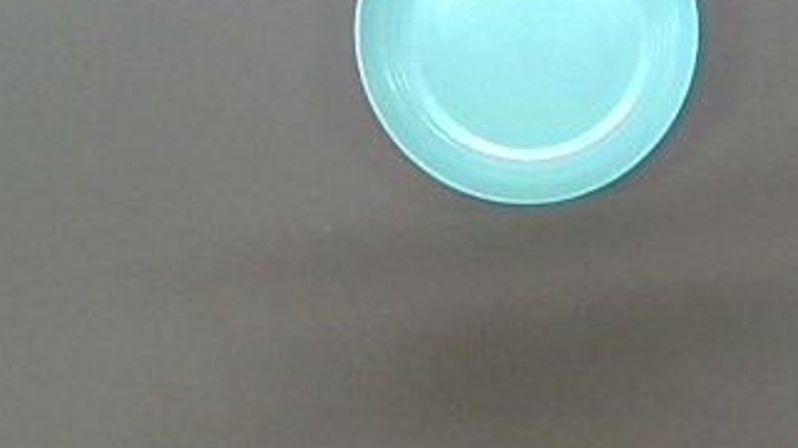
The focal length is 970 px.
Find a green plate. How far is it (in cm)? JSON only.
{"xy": [528, 8], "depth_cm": 56.8}
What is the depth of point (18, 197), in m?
0.601
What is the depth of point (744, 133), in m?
0.582
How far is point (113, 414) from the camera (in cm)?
61.9
